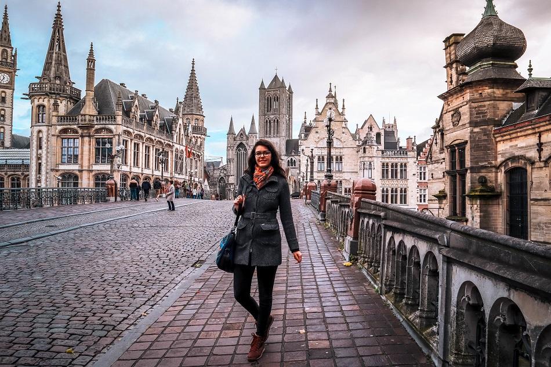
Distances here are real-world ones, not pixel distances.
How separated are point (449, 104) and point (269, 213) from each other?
19.7 metres

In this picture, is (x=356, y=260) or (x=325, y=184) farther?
(x=325, y=184)

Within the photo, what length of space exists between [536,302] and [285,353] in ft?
7.41

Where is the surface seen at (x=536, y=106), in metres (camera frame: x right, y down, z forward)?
(11.02, -3.25, 15.42)

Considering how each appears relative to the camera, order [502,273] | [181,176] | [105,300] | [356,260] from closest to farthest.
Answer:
[502,273], [105,300], [356,260], [181,176]

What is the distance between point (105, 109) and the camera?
4488 centimetres

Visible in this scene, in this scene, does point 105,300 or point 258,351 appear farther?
point 105,300

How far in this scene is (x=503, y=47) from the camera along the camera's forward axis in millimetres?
17500

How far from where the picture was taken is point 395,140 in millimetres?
62000

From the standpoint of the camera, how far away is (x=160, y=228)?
12945 mm

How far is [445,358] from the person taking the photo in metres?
2.93

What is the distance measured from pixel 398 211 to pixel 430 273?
1.07 meters

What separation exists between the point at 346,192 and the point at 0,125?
75722 mm

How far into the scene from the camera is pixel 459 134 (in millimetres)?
19047

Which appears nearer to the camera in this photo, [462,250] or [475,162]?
[462,250]

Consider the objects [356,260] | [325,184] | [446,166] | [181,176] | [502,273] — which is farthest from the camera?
[181,176]

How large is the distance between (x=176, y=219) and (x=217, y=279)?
10365mm

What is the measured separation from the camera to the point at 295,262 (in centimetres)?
748

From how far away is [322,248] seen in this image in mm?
8891

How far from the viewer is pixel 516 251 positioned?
208 centimetres

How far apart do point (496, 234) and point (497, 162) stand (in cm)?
1799

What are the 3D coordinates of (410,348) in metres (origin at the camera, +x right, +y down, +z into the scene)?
(1.28, 1.56, 3.46)

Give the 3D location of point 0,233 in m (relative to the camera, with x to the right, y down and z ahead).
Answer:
(-8.25, 1.50, 10.99)
